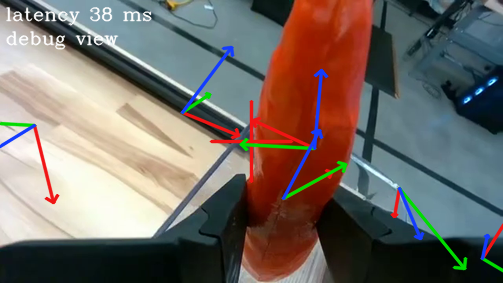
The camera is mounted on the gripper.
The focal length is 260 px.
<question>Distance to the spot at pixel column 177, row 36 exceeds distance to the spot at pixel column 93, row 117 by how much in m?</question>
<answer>about 1.523 meters</answer>
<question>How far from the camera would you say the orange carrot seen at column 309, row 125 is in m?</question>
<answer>about 0.068 meters</answer>
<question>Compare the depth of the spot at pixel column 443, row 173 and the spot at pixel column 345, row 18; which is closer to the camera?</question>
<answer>the spot at pixel column 345, row 18</answer>
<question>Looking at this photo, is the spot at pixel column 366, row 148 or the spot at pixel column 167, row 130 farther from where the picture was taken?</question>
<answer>the spot at pixel column 366, row 148</answer>
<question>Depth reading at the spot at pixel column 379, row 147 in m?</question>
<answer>about 1.789 meters</answer>
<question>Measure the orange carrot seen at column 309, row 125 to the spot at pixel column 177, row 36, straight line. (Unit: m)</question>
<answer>about 1.977 meters</answer>
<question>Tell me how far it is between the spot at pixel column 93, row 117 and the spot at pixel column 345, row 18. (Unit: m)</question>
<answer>about 0.305 meters</answer>
